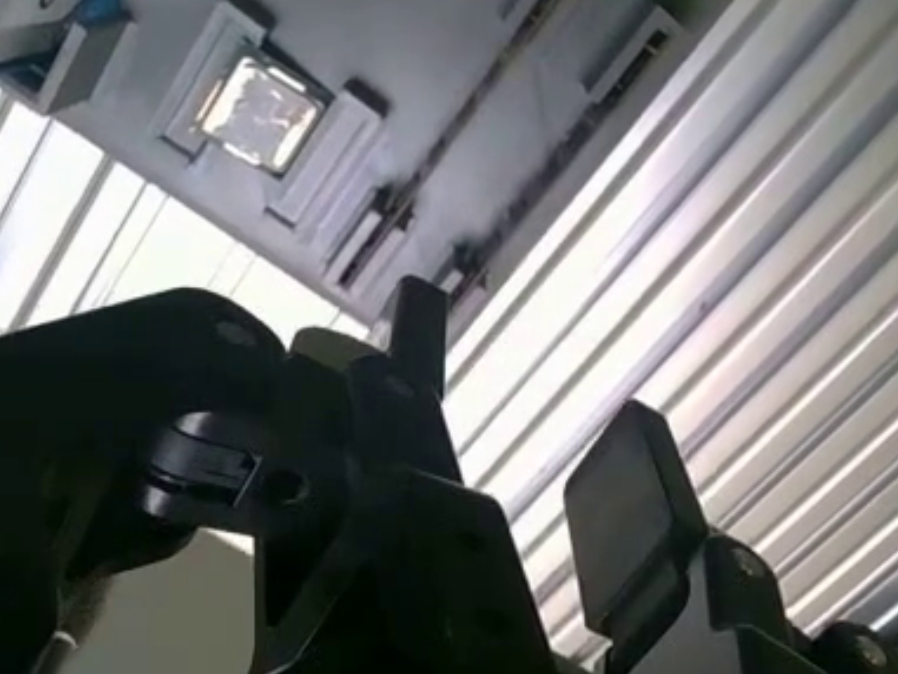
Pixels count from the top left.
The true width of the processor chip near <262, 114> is three centimetres.
